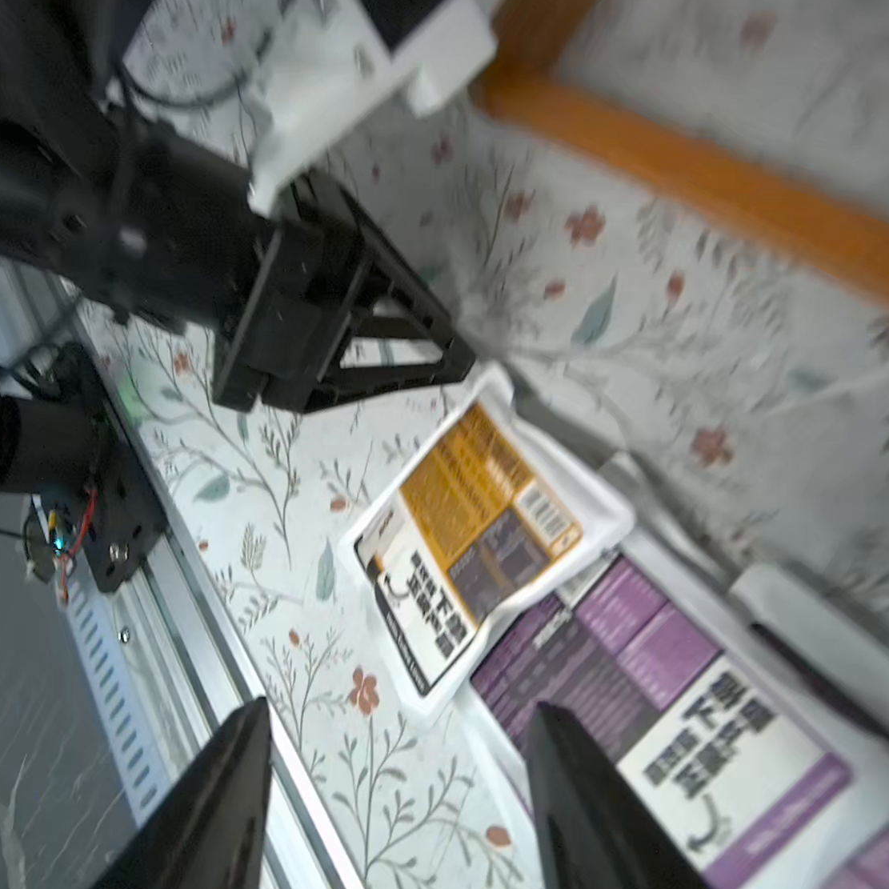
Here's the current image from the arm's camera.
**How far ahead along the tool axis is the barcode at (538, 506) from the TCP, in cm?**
Roughly 10.7 centimeters.

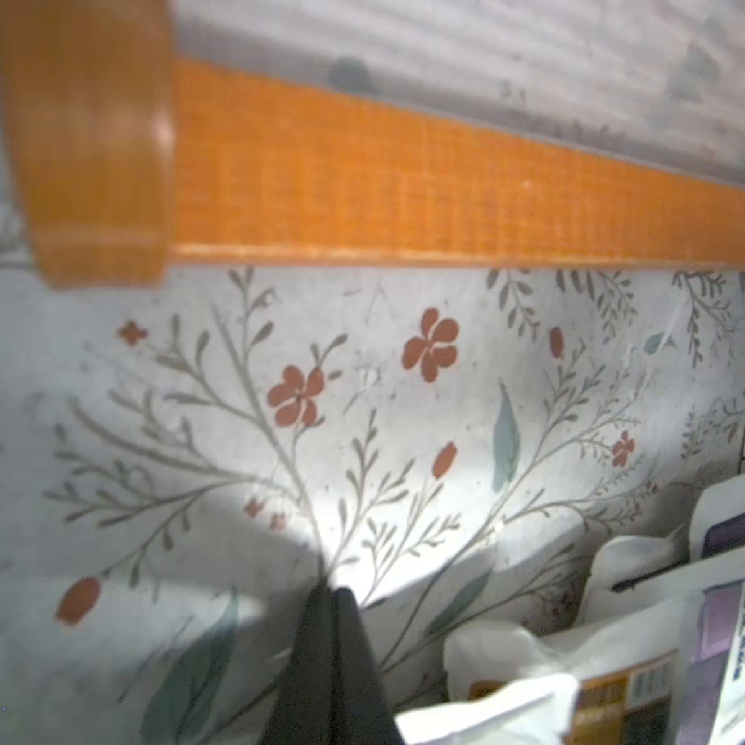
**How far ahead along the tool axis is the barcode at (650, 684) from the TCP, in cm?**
Roughly 1.2 centimeters.

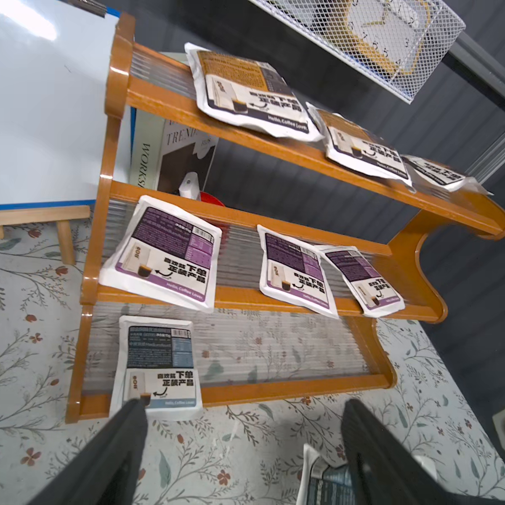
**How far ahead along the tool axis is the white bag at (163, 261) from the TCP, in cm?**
Roughly 16.6 centimeters.

